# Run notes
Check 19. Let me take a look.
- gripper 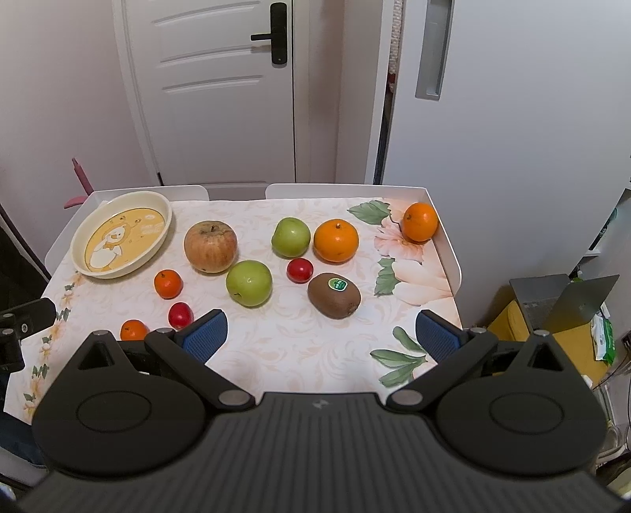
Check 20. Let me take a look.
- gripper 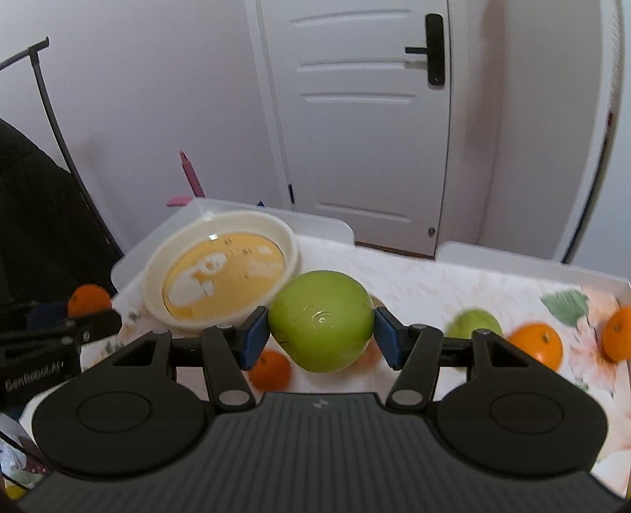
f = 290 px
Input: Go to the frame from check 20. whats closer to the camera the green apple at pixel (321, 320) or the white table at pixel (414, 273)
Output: green apple
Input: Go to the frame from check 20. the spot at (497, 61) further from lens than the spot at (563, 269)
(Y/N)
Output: Y.
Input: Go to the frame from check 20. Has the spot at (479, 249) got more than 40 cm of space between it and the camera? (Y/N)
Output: N.
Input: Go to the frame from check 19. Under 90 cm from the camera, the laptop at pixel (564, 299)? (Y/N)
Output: Y.
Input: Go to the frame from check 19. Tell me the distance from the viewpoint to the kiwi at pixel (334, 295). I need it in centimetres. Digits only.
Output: 32.5
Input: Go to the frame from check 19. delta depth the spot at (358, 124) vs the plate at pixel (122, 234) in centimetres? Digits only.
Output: 19.8
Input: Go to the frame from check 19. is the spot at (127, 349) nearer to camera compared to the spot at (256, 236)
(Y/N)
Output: Y.
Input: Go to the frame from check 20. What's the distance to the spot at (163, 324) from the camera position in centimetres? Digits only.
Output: 29.9
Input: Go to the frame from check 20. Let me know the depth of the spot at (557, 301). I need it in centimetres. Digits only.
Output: 24.9
